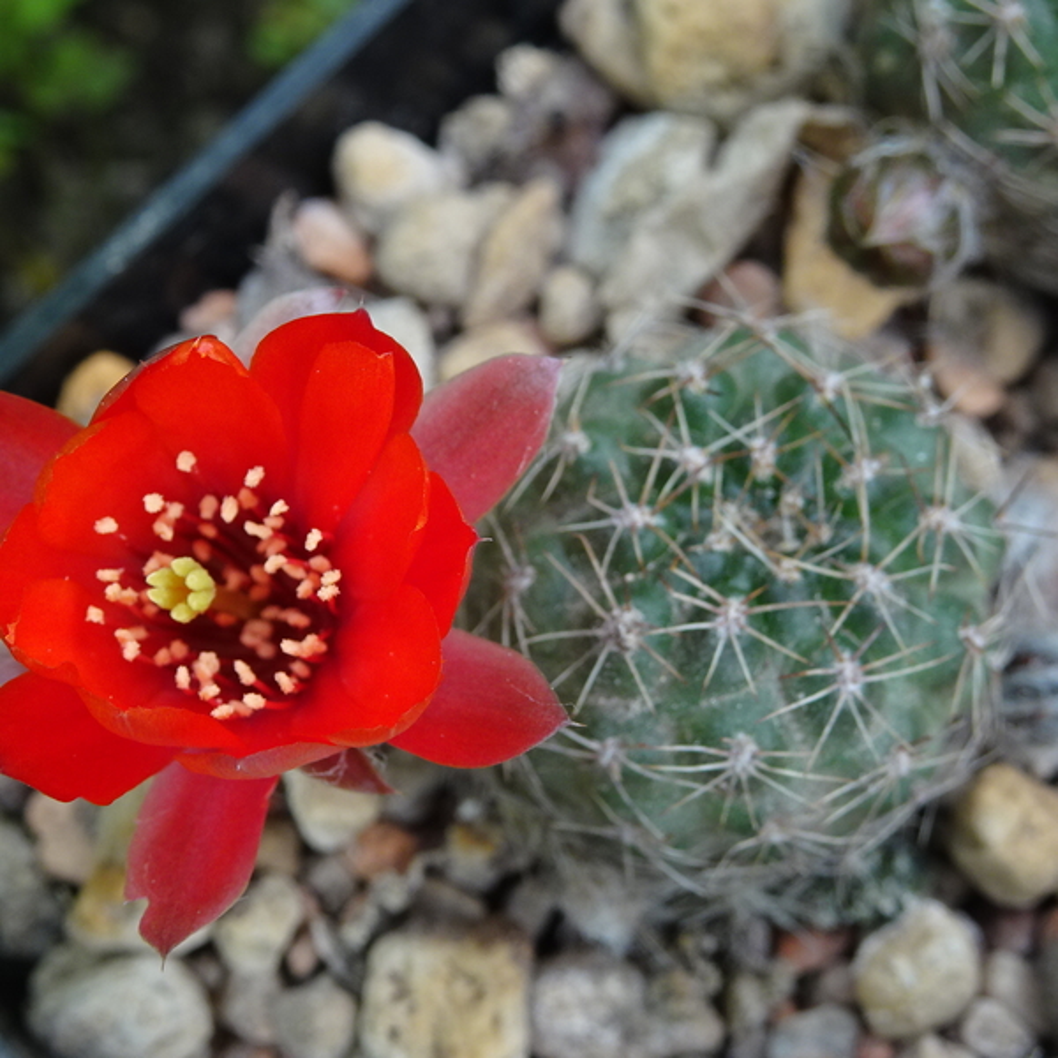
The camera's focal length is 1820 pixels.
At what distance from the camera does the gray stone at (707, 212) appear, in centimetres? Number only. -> 16.5
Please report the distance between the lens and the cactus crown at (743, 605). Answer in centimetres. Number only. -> 11.8
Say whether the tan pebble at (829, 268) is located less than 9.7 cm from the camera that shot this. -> No.
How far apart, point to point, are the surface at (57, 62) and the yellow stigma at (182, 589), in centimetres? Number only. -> 9.3
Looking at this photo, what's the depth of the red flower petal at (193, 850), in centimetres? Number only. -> 10.9
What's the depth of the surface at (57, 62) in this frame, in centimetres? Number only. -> 18.8
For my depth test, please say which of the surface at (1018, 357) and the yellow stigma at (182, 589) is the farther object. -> surface at (1018, 357)
